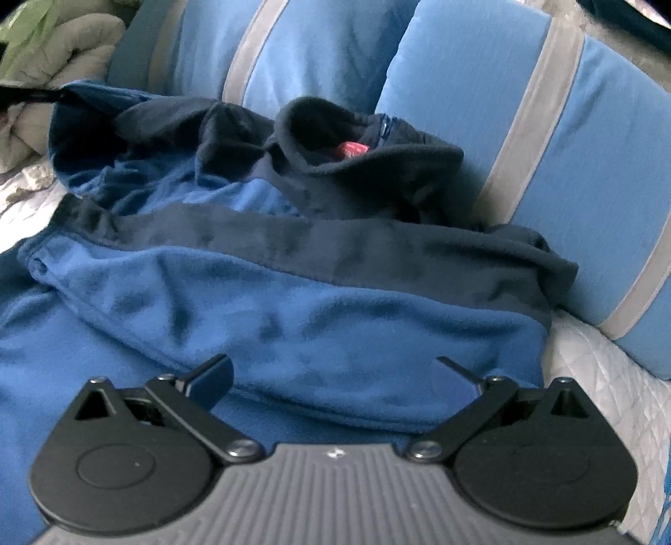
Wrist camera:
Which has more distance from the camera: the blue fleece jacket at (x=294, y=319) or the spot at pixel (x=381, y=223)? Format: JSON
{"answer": "spot at pixel (x=381, y=223)"}
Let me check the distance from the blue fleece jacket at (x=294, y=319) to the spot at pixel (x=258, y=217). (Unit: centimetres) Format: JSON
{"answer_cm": 10}
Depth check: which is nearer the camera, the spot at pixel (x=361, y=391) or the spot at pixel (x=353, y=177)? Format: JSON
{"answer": "spot at pixel (x=361, y=391)"}
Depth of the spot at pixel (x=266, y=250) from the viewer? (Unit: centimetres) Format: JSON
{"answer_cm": 24}
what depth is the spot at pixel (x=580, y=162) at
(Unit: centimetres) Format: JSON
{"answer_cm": 24}
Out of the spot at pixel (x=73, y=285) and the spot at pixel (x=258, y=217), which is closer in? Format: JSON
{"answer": "spot at pixel (x=73, y=285)"}
